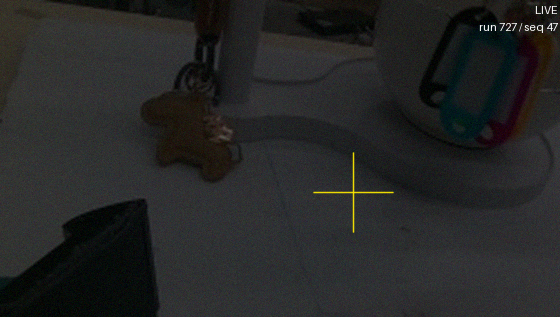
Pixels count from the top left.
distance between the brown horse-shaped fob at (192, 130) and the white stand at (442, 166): 14.2 cm
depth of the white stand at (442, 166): 27.7 cm
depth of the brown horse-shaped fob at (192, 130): 25.8 cm
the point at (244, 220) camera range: 22.7 cm
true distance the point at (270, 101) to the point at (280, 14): 218.1 cm
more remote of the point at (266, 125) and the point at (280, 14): the point at (280, 14)
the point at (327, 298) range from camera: 19.7 cm
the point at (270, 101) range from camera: 29.8 cm
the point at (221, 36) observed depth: 27.0 cm
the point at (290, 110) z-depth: 29.2 cm
